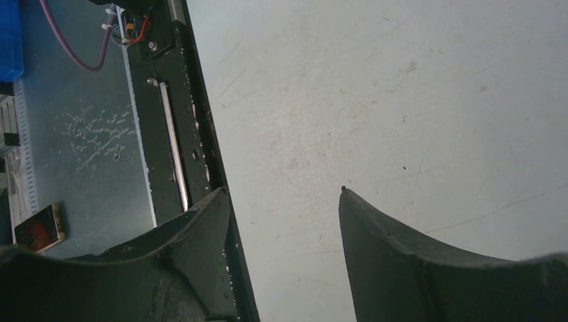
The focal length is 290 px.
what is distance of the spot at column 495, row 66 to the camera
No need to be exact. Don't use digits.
Twenty-eight centimetres.
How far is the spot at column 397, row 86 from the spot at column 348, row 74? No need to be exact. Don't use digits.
Six centimetres.
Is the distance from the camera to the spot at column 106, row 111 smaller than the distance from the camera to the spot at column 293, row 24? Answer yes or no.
No.
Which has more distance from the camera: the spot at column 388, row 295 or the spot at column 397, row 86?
The spot at column 397, row 86.
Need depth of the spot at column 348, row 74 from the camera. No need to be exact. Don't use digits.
Thirty-four centimetres.
